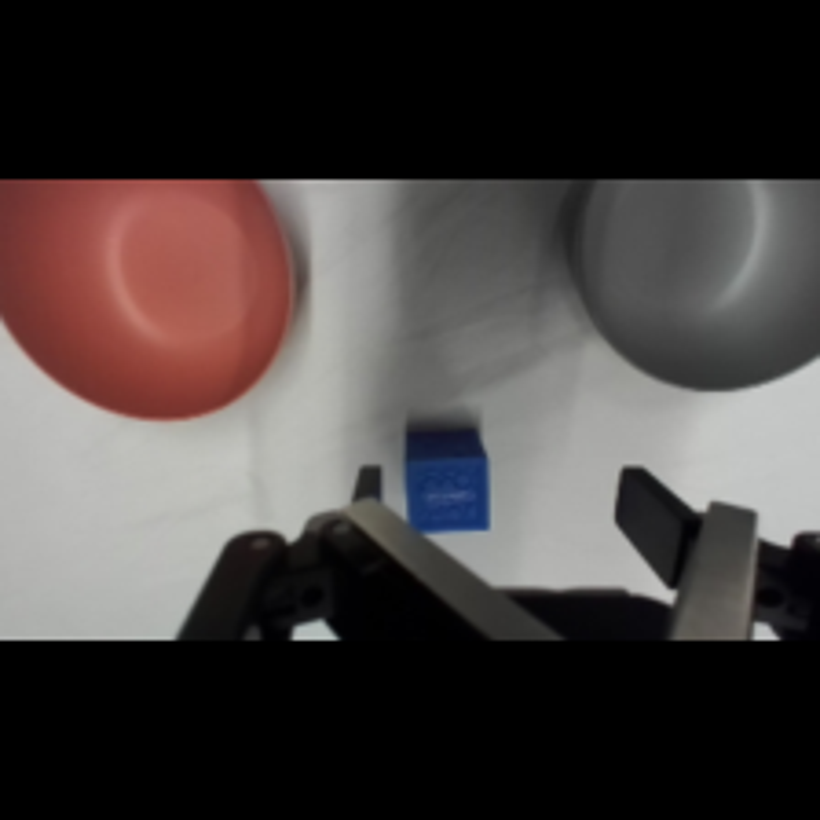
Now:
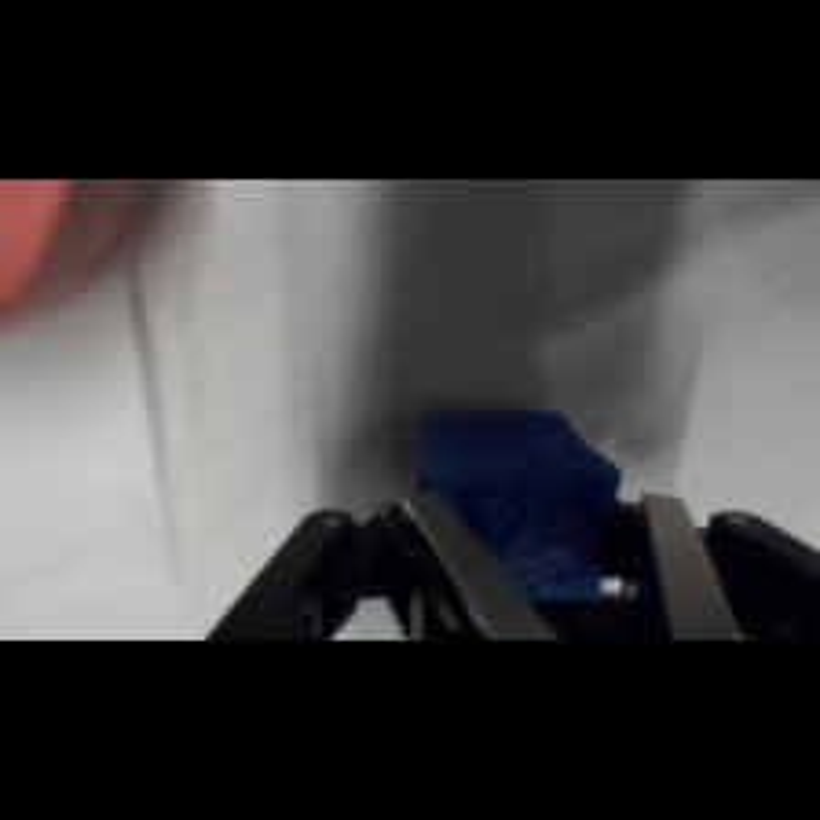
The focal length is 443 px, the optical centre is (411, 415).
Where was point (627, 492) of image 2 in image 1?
[517, 477]
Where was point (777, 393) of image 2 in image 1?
[591, 428]
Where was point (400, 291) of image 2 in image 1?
[400, 373]
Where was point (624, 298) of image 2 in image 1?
[511, 380]
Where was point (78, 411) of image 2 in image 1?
[229, 427]
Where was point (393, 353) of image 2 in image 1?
[395, 402]
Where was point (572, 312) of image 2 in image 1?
[486, 386]
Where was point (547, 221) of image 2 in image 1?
[472, 343]
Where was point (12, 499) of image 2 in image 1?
[186, 473]
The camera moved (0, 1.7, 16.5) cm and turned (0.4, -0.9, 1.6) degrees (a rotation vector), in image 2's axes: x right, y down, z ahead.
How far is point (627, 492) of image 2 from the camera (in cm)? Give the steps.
In image 1: (517, 477)
Lens distortion: small
Corrected for the turn = (517, 477) rotated by (-0.4, 0.9, -1.6) degrees = (526, 477)
Shift in x = 526 - 627 = -101 px
Pixels from centre = 526 - 411 = 115 px
Depth = (focal length * move right - pixels from centre * move ahead) / shift = (443 * 0 - 115 * 16.5) / (-101) = (0 - 1897.5) / (-101) = -1897.5 / (-101) = 18.8 cm
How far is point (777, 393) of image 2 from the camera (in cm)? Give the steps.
In image 1: (591, 428)
Lens distortion: small
Corrected for the turn = (591, 428) rotated by (-0.4, 0.9, -1.6) degrees = (600, 426)
Shift in x = 600 - 777 = -177 px
Pixels from centre = 600 - 411 = 189 px
Depth = (focal length * move right - pixels from centre * move ahead) / shift = (443 * 0 - 189 * 16.5) / (-177) = (0 - 3118.5) / (-177) = -3118.5 / (-177) = 17.6 cm
